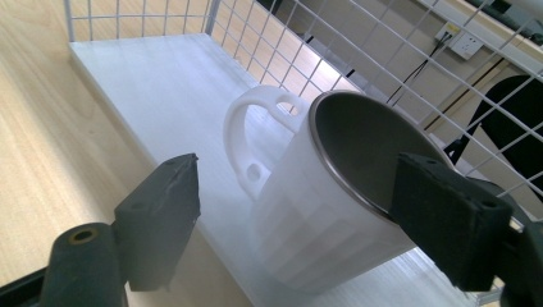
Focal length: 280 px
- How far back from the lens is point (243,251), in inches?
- 7.1in
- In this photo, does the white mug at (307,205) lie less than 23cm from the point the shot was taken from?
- Yes
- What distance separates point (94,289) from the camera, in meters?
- 0.046m
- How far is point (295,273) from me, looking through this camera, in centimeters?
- 15.9cm
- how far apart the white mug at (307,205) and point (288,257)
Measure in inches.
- 1.8in
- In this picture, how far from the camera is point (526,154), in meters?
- 0.730m
